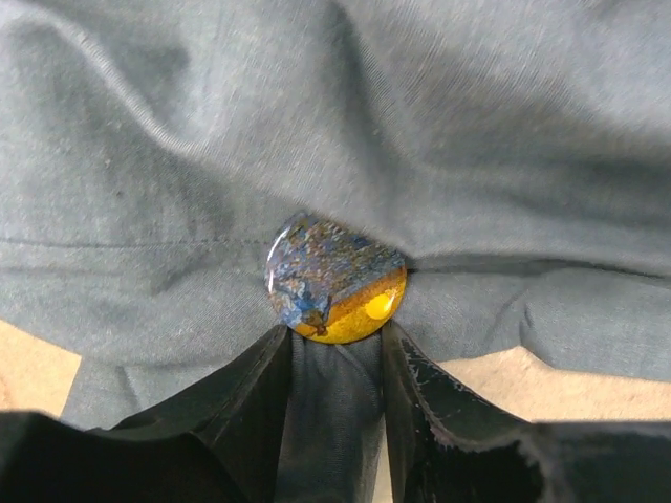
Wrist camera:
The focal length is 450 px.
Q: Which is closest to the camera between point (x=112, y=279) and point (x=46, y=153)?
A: point (x=46, y=153)
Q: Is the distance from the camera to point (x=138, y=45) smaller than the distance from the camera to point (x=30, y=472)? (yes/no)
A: no
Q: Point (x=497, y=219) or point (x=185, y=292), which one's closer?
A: point (x=497, y=219)
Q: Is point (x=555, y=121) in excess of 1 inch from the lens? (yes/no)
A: yes
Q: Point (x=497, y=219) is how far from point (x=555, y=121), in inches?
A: 1.7 inches
